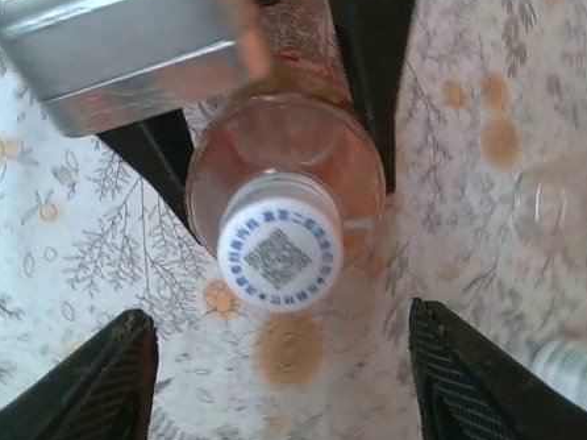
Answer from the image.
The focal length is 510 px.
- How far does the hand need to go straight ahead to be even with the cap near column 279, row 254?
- 0.9in.
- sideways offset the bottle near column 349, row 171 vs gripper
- Right by 0.8in.
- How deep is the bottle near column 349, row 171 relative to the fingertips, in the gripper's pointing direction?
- 2.7in.
